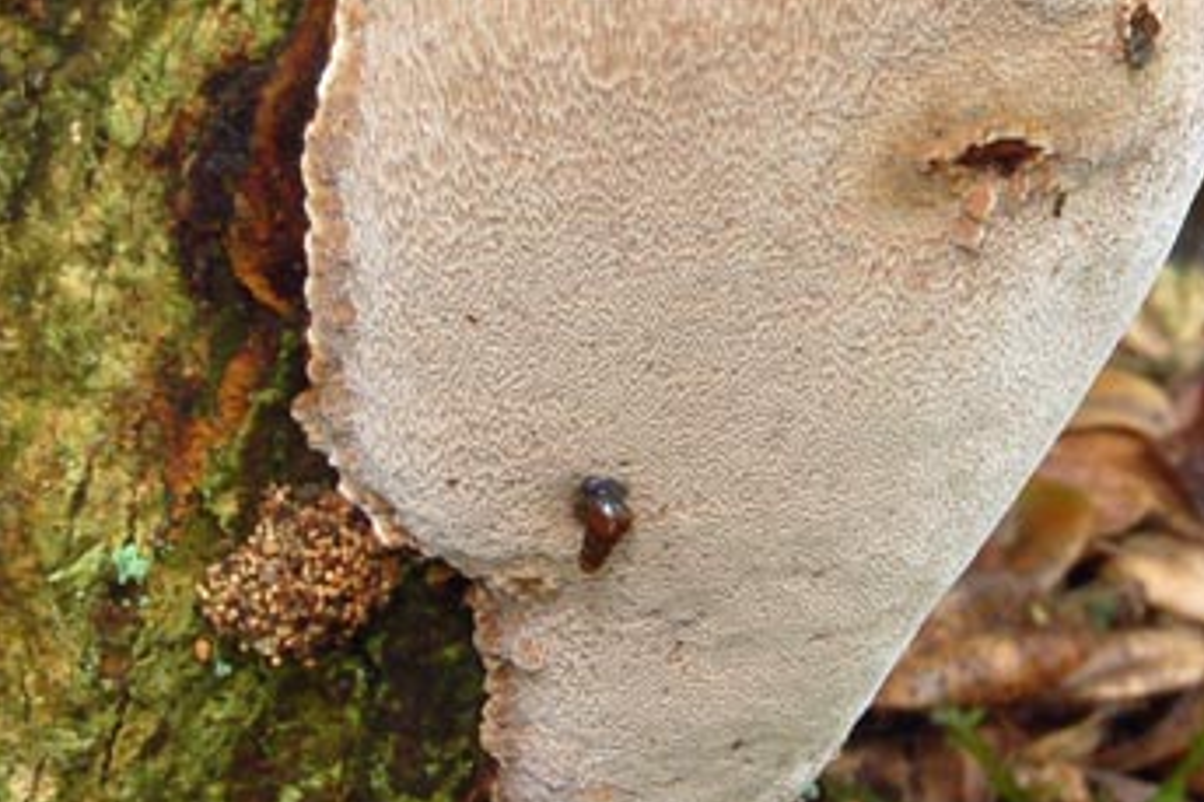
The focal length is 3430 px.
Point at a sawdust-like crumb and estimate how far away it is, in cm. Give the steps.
Pixel: (299, 579)
Endpoints: (218, 628), (372, 534)
Size in the image = √((372 - 218)² + (628 - 534)²) = 180 px
True size ≈ 1.7 cm
Distance = focal length × true size / size in the image = 3430 × 1.7 / 180 = 32.4 cm
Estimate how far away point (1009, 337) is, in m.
0.315
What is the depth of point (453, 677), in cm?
32.7
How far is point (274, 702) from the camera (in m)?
0.328
